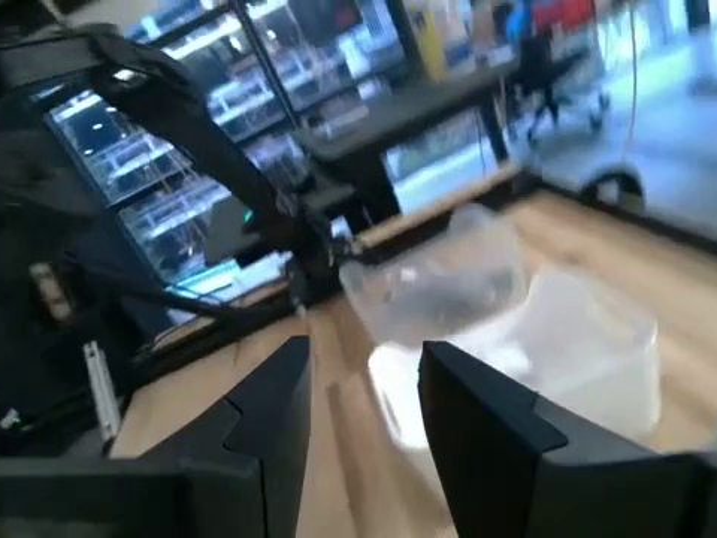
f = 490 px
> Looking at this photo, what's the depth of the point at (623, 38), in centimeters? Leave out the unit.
326.1
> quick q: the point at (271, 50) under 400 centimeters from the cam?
yes
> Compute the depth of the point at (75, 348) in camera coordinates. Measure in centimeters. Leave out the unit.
71.7
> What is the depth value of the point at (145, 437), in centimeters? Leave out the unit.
63.0
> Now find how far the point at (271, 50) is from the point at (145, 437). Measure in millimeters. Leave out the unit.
2983
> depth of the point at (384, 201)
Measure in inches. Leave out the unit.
42.3
